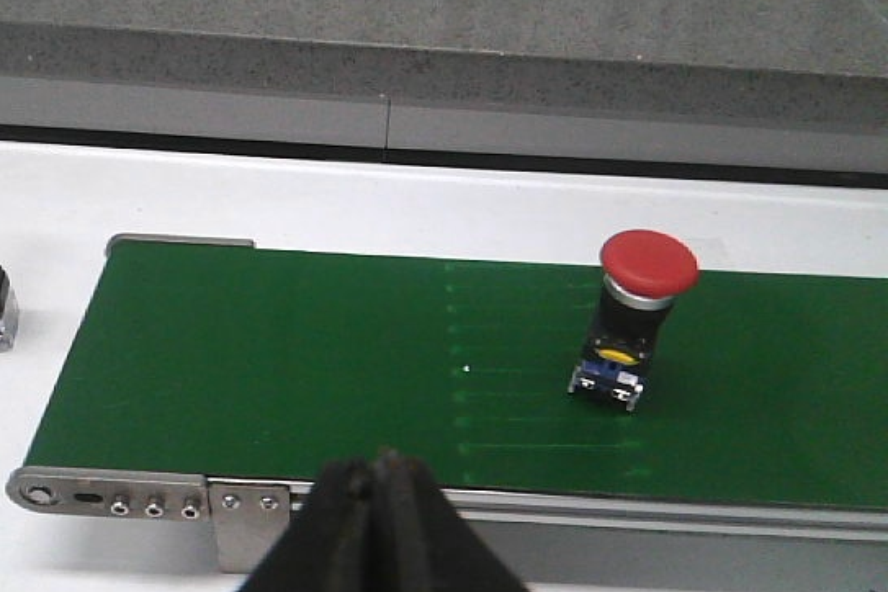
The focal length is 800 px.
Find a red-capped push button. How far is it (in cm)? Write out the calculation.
Pixel: (653, 265)
Edges: (602, 264), (697, 264)
Size in pixels = 697 - 602 = 95 px
Physical size ~ 3.8 cm
Distance from the camera = focal length * physical size / size in pixels = 800 * 3.8 / 95 = 32.0 cm
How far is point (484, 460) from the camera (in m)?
0.339
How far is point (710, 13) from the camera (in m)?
0.615
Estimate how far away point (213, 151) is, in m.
0.624
